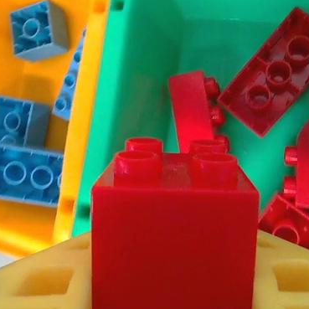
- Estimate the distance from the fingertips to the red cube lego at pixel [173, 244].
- 3.7 cm.
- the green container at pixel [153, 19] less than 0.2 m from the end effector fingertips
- Yes.
